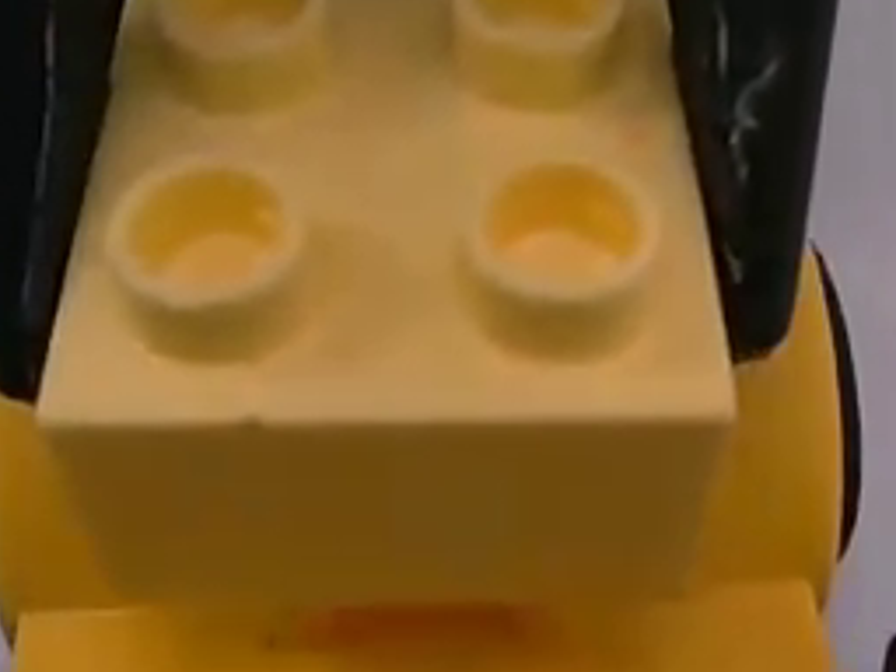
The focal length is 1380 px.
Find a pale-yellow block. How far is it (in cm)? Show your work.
Position in the image: (386, 348)
Opposite edges: (66, 269), (707, 264)
Apparent size = √((707 − 66)² + (269 − 264)²) = 641 px
Actual size ≈ 3.2 cm
Distance from the camera = focal length × actual size / apparent size = 1380 × 3.2 / 641 = 6.9 cm
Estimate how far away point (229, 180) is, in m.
0.07
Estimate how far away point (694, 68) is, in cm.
7.3
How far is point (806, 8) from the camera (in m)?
0.07
